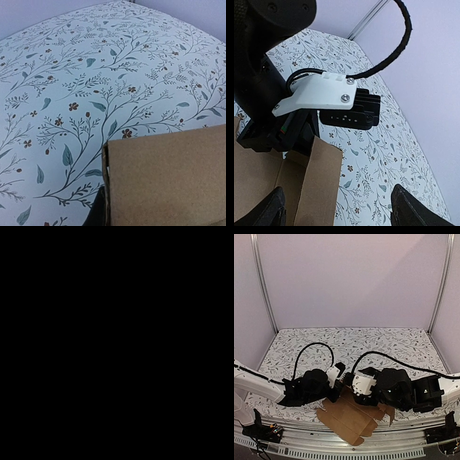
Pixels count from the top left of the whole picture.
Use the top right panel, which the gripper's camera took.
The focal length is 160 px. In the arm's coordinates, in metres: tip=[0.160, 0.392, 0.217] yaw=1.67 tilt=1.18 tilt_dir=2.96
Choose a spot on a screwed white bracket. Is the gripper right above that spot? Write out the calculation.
Screwed white bracket: pixel (321, 92)
Where the gripper would land: (299, 202)
Error right in the picture ≈ -0.015 m (as if seen from straight overhead; perspective puts the point's pixel right of the landing spot)
Error up in the picture ≈ 0.081 m
Picture right, in the arm's axes = (cos(yaw), sin(yaw)) = (cos(1.67), sin(1.67)) = (-0.099, 0.995)
Picture up, in the arm's axes = (-sin(yaw), cos(yaw)) = (-0.995, -0.099)
Move = error right * picture right + error up * picture up = -0.015 * (-0.099, 0.995) + 0.081 * (-0.995, -0.099) = (-0.079, -0.023) m
New position = tip + move = (0.160, 0.392) + (-0.079, -0.023) = (0.081, 0.369) m
Length of the move = sqrt((-0.079)^2 + (-0.023)^2) = 0.082 m
Lined up (within 0.02 m)? 0.082 >= 0.02, so no
